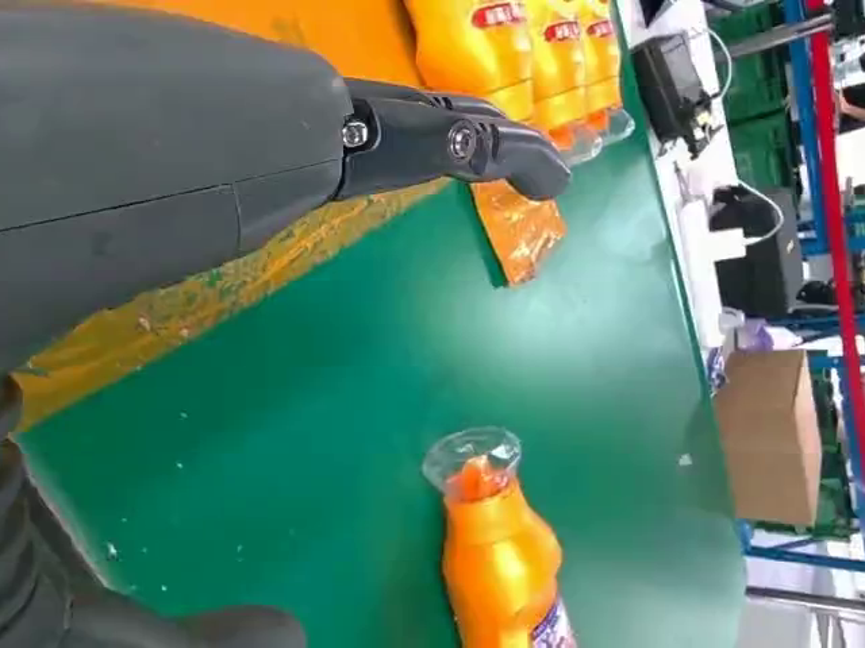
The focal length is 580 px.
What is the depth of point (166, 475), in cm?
23.9
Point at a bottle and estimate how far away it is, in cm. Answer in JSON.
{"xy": [473, 41], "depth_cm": 35.6}
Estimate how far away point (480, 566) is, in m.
0.34
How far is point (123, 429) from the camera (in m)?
0.23
